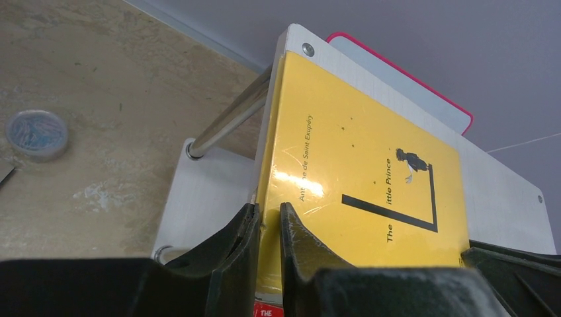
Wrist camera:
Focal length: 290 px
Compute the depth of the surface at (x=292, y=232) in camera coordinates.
99 mm
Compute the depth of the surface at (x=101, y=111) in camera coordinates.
444 mm
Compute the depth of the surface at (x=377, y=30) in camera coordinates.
529 mm
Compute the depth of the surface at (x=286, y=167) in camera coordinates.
162 mm
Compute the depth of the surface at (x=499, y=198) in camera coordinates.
355 mm
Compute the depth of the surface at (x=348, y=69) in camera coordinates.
244 mm
